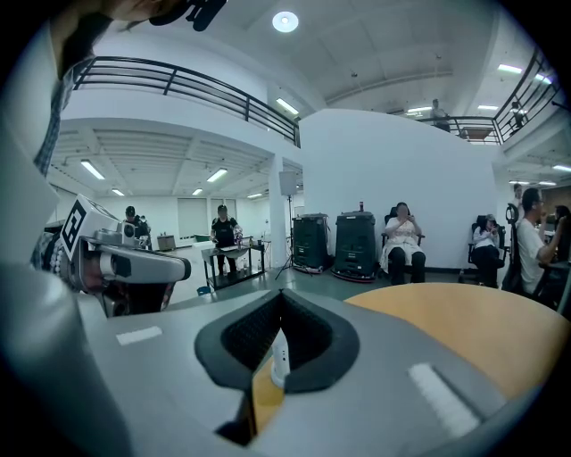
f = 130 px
Measured from the camera, is the spot at (311, 127) farther than the spot at (202, 137)? Answer: yep
Out of the spot at (201, 150) and the spot at (304, 143), which one is the farther away? Answer: the spot at (304, 143)
Is the spot at (361, 242) more than 1 m from where the picture was taken? Answer: yep
Can you tell me which is farther away, the spot at (401, 229) or the spot at (359, 161)? Answer: the spot at (359, 161)
What is the true 3D distance from the spot at (359, 161) to the spot at (201, 150)? Answer: 2.8 m
